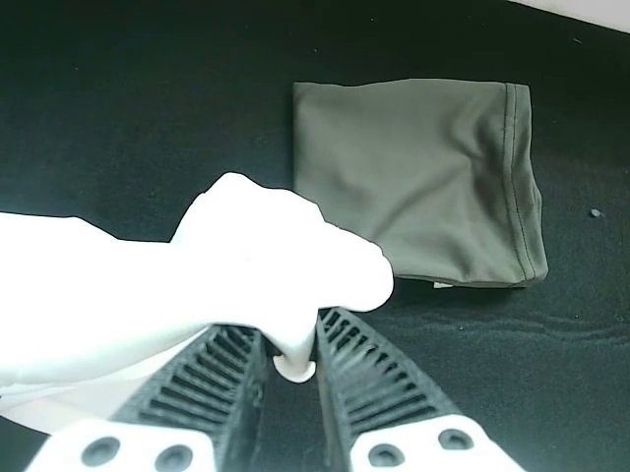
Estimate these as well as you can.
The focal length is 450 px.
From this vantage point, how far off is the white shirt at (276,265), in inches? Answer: about 4.9 inches
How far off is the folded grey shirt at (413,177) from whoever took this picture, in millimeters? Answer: about 313 millimeters
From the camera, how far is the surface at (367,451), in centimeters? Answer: about 7.5 centimeters
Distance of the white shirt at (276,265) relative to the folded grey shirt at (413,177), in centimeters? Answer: about 21.0 centimeters
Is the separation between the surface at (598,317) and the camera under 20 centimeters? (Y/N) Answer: N
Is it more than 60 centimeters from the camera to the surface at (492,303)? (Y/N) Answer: N
